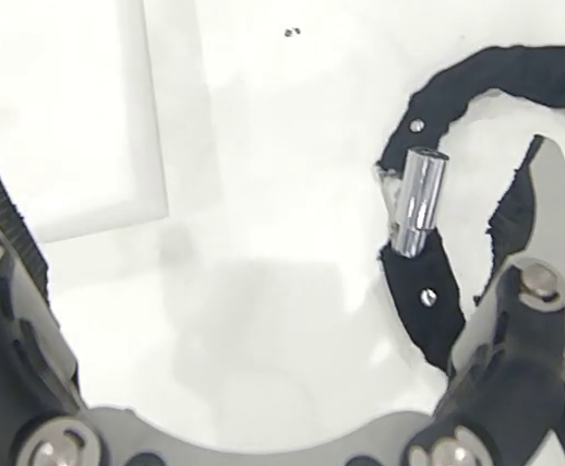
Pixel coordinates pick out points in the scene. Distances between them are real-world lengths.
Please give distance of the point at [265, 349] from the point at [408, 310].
Roughly 73 mm.
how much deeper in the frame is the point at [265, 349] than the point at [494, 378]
Roughly 196 mm.
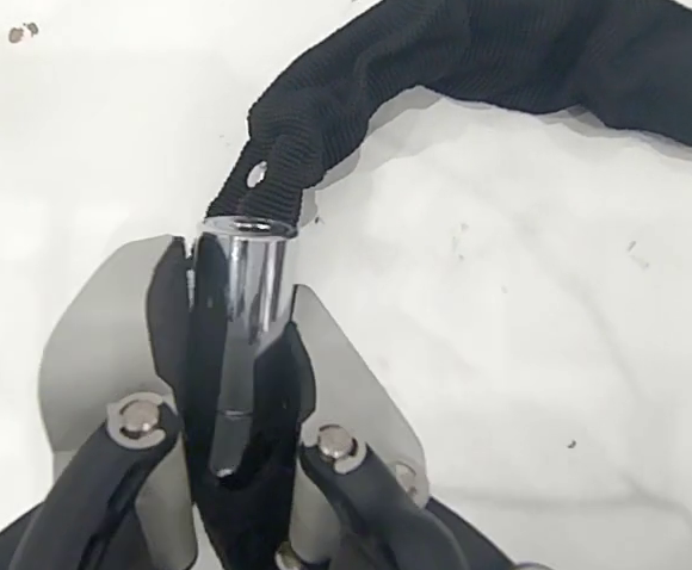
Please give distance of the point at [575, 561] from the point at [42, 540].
Roughly 105 mm.
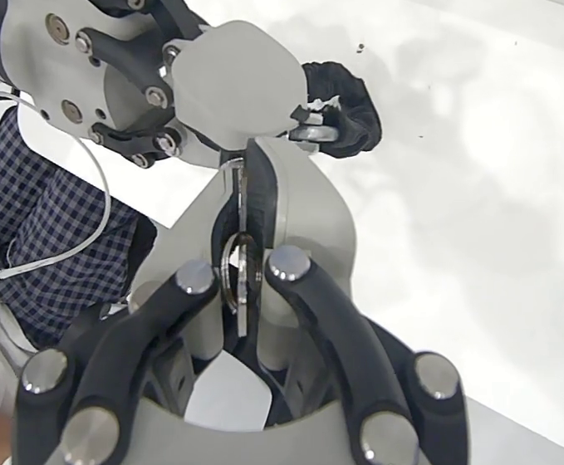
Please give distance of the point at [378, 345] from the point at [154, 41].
Roughly 124 mm.
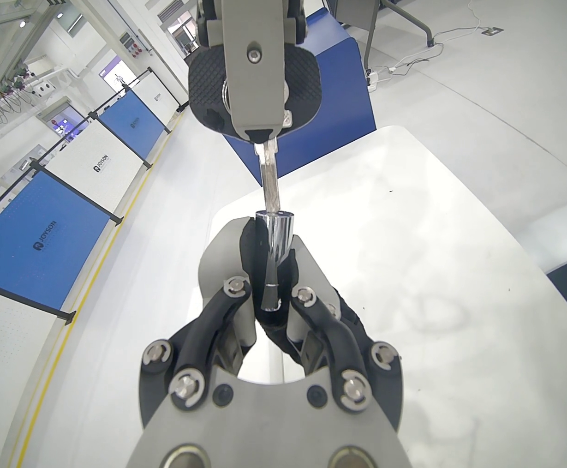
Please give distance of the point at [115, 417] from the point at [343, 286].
Roughly 1705 mm.
